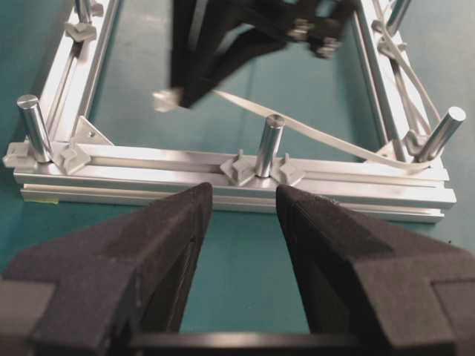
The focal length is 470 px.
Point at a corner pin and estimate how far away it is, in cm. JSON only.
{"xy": [33, 126], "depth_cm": 28.6}
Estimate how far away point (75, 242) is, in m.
0.080
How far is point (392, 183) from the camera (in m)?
0.332
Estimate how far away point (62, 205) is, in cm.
32.3
